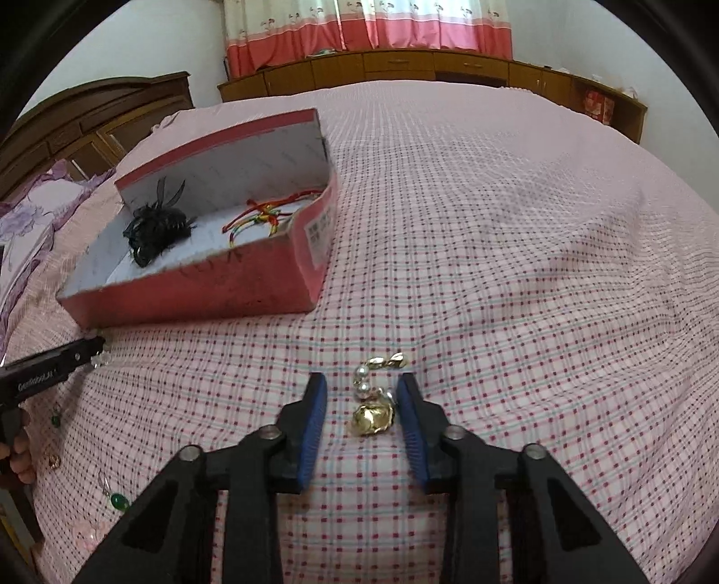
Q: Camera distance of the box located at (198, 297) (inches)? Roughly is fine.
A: 5in
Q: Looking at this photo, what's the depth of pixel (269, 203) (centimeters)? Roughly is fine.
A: 24cm
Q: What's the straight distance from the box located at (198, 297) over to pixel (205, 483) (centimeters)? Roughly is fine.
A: 11cm
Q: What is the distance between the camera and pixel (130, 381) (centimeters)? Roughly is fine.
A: 12cm
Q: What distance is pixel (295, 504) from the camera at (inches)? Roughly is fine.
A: 3in
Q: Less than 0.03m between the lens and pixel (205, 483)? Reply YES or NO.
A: NO
